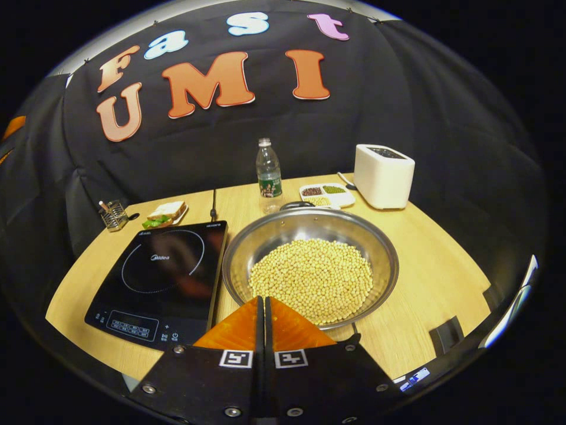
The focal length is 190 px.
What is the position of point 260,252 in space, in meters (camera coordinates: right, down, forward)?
(-0.042, 0.086, 0.352)

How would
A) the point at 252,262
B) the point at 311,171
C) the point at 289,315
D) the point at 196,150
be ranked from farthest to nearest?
the point at 311,171, the point at 196,150, the point at 252,262, the point at 289,315

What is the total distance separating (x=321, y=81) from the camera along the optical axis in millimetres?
620

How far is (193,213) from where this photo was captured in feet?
1.91

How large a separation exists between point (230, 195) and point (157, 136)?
0.45 m

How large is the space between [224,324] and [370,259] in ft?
0.93

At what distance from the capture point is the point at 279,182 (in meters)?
0.50

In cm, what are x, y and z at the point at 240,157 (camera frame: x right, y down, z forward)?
(-17.7, -26.4, 76.0)

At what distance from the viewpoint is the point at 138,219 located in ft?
1.87

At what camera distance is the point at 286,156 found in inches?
31.41

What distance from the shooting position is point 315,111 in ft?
2.31

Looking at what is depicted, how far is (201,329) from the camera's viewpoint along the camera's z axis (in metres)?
0.18

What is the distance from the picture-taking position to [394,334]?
0.595ft

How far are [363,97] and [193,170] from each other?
0.88 meters

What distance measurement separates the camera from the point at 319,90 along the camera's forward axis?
2.115 ft

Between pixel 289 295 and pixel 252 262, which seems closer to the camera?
pixel 289 295

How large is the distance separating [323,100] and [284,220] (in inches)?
26.31

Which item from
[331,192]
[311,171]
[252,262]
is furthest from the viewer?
[311,171]

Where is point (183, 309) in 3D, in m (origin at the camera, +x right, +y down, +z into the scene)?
(-0.134, 0.153, 0.205)

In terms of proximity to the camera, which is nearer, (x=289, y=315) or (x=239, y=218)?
(x=289, y=315)

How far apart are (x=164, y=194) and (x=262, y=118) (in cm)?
60.0

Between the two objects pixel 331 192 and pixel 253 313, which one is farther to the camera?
pixel 331 192

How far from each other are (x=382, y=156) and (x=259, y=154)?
32.8 centimetres
